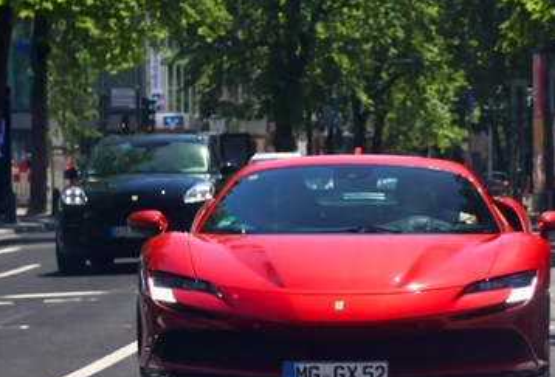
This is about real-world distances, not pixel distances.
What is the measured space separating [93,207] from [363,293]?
14.1m

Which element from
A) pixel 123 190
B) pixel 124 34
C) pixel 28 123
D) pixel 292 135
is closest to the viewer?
pixel 123 190

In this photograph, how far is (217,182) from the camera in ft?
80.9

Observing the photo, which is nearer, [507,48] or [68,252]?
[68,252]

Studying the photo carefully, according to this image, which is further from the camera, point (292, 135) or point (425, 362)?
point (292, 135)

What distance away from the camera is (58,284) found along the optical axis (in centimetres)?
2255

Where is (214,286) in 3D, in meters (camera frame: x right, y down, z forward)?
(-0.31, 0.48, 9.91)

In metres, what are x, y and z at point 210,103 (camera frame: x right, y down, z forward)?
(-2.66, -3.37, 78.98)

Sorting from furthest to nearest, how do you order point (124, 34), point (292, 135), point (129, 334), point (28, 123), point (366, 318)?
1. point (292, 135)
2. point (28, 123)
3. point (124, 34)
4. point (129, 334)
5. point (366, 318)

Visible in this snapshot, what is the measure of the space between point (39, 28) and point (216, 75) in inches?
1147

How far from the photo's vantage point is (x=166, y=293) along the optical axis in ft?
33.0

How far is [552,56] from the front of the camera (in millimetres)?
49217

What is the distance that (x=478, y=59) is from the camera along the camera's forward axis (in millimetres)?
73553

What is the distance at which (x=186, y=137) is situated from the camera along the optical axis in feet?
84.2

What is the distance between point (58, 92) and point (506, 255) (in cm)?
5806

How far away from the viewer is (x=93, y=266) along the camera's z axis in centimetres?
2613

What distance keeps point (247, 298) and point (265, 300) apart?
10 cm

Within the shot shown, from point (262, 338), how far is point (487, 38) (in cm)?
6348

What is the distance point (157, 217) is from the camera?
12.1m

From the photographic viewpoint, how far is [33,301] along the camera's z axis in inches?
776

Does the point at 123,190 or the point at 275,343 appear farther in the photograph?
the point at 123,190

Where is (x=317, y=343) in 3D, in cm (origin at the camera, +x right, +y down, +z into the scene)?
(19, 76, 973)

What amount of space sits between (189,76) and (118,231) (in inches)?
2098
